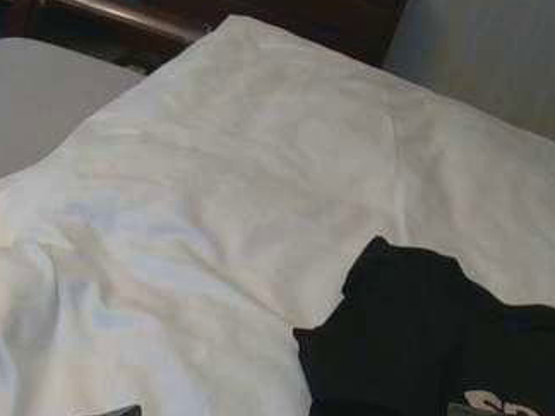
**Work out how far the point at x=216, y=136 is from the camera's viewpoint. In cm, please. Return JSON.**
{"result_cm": 90.0}

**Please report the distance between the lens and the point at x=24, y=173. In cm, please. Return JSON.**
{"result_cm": 70.5}

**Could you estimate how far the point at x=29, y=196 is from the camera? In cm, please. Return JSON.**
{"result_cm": 64.2}

